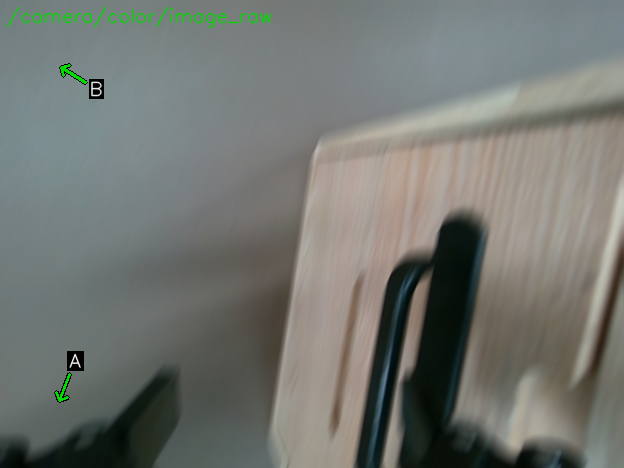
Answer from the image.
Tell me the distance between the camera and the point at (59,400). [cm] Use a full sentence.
The point at (59,400) appears at a camera distance of 34.1cm.
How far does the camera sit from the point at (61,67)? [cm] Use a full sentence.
The point at (61,67) has a depth from the camera of 30.4cm.
